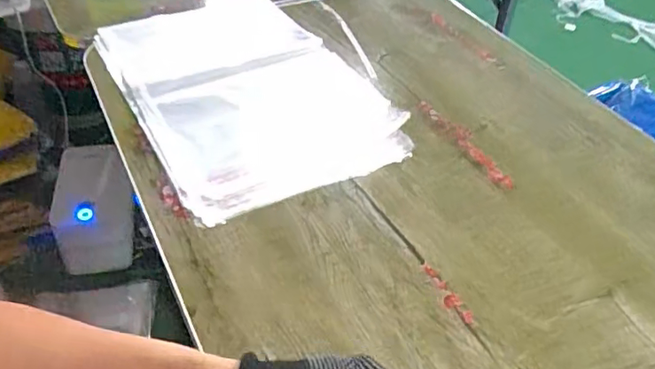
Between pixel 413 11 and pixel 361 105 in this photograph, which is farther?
pixel 413 11

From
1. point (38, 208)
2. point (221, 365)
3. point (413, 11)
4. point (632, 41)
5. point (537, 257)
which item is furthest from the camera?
point (632, 41)

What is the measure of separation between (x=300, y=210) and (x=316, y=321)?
133 mm

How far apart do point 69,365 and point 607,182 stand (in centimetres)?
57.3

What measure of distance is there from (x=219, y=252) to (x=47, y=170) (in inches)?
24.83

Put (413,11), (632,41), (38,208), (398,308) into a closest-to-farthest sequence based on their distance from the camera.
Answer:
(398,308)
(413,11)
(38,208)
(632,41)

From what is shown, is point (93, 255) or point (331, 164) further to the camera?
point (93, 255)

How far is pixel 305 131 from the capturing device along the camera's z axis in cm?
68.8

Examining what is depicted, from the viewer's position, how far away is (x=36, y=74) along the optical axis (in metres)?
1.170

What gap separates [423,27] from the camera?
2.986ft

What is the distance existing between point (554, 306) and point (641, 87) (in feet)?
2.373

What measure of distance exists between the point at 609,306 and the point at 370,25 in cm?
57.5

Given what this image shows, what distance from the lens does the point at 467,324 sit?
19.63 inches

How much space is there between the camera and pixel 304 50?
0.814 m

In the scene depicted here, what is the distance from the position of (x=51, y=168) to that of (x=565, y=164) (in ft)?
2.775

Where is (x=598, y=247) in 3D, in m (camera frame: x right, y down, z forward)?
(0.273, 0.064, 0.578)

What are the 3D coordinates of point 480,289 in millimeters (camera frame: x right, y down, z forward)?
(140, 96, 526)

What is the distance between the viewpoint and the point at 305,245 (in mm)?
547

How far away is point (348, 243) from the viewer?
1.815ft

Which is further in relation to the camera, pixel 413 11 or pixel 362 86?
pixel 413 11

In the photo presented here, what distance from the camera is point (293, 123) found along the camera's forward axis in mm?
686

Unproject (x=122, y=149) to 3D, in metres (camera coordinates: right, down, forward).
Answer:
(-0.226, -0.039, 0.621)

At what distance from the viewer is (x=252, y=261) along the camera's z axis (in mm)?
530
